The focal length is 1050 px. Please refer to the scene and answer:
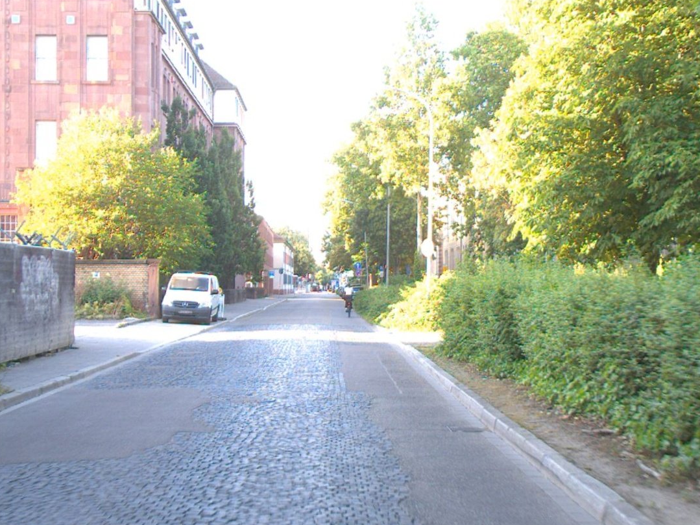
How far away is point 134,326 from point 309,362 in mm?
16747

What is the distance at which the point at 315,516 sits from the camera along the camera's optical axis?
7464 mm

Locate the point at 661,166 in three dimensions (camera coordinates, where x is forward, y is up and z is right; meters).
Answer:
(23.41, 2.04, 6.95)

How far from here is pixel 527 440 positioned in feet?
34.8

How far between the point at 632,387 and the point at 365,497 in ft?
12.1

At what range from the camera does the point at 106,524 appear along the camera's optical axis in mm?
7156

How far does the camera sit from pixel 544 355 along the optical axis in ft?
48.4

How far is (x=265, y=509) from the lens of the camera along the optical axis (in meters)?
7.80

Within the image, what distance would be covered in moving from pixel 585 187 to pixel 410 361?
6789mm

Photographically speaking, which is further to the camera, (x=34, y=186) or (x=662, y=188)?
(x=34, y=186)

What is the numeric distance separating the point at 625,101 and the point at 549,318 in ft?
34.7

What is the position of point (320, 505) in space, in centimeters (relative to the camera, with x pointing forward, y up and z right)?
(784, -174, -22)

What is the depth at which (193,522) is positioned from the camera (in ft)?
23.3

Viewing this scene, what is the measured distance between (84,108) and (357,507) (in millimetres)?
49577

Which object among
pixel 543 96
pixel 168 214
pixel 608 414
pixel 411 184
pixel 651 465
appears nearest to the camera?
pixel 651 465

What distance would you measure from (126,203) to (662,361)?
114 feet

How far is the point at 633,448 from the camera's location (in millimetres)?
9657

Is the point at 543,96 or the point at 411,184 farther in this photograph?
the point at 411,184

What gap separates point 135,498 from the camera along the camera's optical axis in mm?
8006

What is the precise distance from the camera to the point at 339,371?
2022cm

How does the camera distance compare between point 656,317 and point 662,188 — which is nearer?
point 656,317

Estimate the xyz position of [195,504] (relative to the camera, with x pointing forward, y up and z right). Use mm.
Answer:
(7723, -1705, -1143)

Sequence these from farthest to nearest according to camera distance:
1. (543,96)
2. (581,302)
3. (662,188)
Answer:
(543,96)
(662,188)
(581,302)
